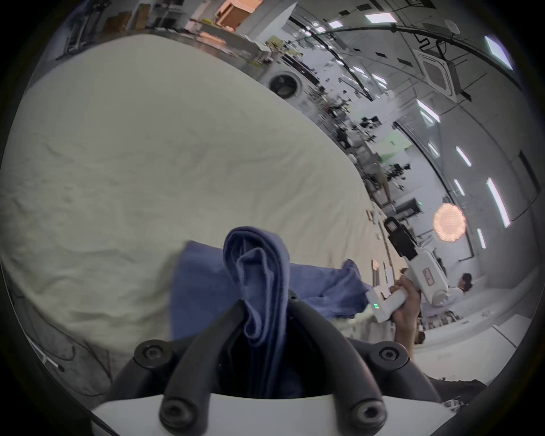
From the camera's viewpoint, is the spot at (348, 177) closer in than the spot at (198, 238)?
[A] Yes
[B] No
Answer:
[B]
Need depth of the spot at (343, 156) from the camera.
[A] 109.2 cm
[B] 172.5 cm
Answer:
[A]
which is nearer, the spot at (138, 167) or the spot at (334, 202)
[A] the spot at (138, 167)
[B] the spot at (334, 202)
Answer:
[A]
